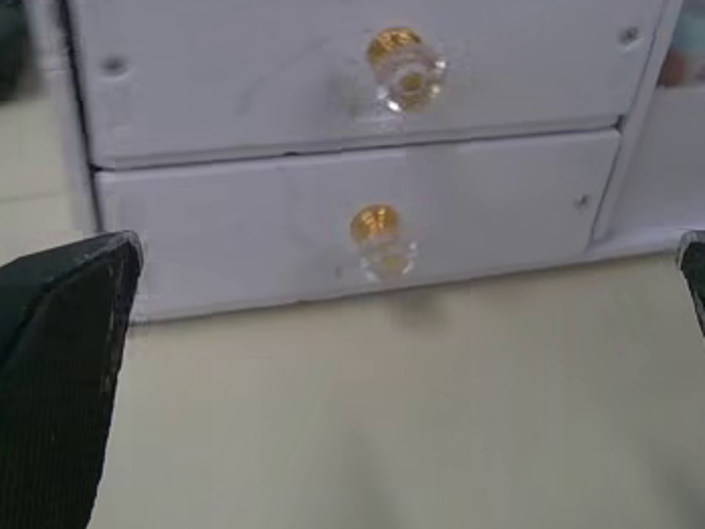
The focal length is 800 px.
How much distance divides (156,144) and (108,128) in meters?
0.012

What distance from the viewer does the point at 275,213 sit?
21.4cm

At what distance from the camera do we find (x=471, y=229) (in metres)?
0.239

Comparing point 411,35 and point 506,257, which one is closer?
point 411,35

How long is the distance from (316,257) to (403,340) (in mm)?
42

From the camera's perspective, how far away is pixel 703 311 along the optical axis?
0.323ft

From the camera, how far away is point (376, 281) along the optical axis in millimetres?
246

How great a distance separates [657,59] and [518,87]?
0.042 metres

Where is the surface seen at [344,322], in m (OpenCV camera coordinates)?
(-0.003, 0.018, 0.253)

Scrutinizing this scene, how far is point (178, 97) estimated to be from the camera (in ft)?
0.597

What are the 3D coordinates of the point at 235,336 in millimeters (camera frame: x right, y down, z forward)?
(-36, 22, 247)

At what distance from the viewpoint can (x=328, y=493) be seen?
21.0cm

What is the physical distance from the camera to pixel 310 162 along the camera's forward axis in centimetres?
20.3

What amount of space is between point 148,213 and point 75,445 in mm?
132

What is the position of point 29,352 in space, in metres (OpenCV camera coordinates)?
(-0.027, 0.007, 0.068)

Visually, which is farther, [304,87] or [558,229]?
[558,229]

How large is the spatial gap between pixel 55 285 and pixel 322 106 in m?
0.126

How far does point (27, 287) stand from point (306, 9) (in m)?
0.121

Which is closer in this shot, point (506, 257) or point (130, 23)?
point (130, 23)

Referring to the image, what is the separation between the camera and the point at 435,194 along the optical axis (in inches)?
8.82

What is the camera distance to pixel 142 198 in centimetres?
20.0
